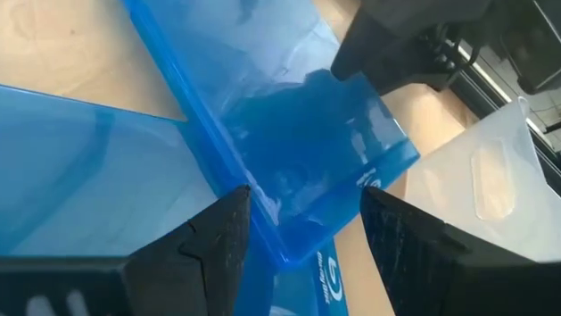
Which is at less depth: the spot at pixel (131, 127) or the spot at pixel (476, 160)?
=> The spot at pixel (131, 127)
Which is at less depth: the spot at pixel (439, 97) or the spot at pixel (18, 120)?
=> The spot at pixel (18, 120)
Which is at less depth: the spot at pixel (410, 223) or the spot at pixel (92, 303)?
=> The spot at pixel (92, 303)
